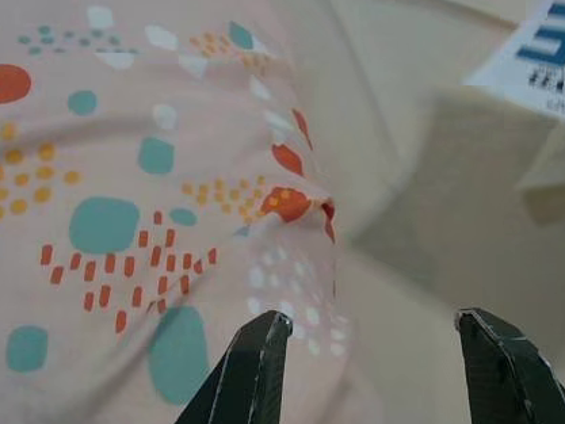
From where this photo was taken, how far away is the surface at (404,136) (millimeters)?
Around 415 millimeters.
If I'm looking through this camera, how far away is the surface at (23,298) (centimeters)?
21.6 centimeters, roughly.
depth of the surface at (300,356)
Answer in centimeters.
I'd say 22.9 centimeters.
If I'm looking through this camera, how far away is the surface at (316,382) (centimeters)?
Estimated at 22.7 centimeters.
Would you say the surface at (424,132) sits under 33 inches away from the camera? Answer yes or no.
yes
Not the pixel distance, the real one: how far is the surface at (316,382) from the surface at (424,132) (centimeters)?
Approximately 24.6 centimeters.
